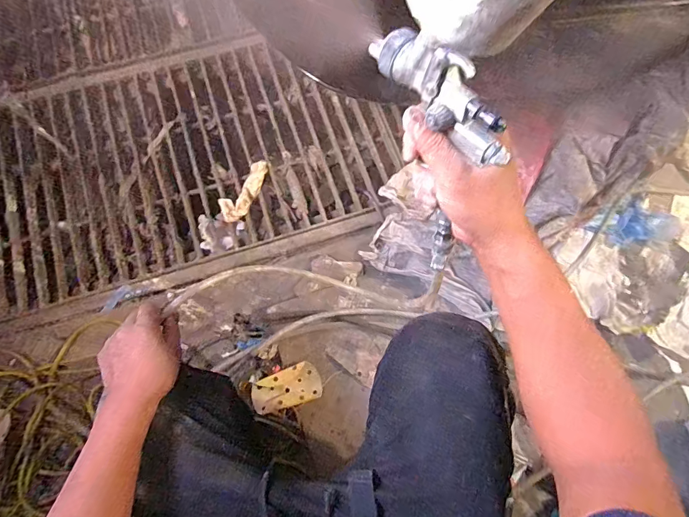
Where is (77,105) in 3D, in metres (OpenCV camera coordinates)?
(-0.660, -0.379, 0.996)

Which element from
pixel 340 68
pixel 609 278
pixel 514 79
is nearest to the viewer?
pixel 514 79

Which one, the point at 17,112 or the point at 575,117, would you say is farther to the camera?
the point at 17,112

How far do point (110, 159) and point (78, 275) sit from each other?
0.937 ft

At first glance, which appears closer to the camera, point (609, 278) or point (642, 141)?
point (642, 141)

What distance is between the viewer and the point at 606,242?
3.074 feet

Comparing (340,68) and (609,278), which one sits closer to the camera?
(609,278)

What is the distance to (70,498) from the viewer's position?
0.437m

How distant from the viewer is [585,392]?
1.156ft

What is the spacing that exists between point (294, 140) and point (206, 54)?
333 millimetres

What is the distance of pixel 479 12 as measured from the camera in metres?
0.231

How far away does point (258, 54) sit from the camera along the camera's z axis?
1044 mm

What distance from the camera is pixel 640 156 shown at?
81.5 centimetres

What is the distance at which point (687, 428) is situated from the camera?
0.841 metres

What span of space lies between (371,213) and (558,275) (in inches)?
23.94

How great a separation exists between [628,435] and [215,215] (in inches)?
32.91

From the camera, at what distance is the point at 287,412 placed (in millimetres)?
842

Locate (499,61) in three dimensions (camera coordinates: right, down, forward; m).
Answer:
(0.267, -0.338, 0.692)

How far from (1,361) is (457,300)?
96.4 centimetres

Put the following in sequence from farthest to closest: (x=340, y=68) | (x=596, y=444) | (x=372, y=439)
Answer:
1. (x=340, y=68)
2. (x=372, y=439)
3. (x=596, y=444)

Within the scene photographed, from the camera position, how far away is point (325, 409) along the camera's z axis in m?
0.861

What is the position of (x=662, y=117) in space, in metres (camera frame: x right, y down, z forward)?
(0.594, -0.263, 0.753)

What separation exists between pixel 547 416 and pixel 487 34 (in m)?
0.321
